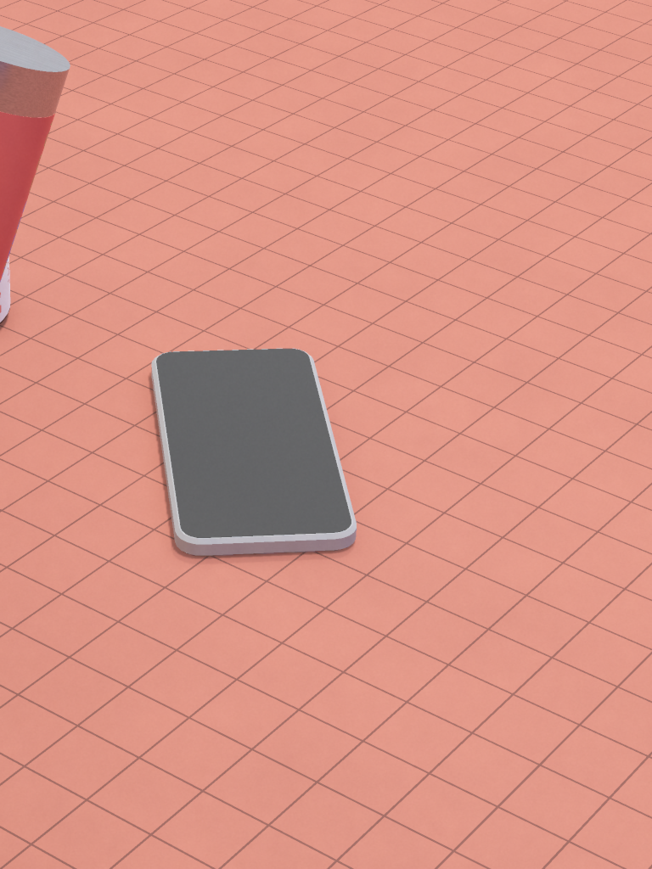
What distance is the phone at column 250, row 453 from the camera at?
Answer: 894 mm.
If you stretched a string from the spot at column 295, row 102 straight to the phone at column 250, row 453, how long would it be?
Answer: 360 mm.
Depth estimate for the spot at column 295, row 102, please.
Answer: 1204 mm.
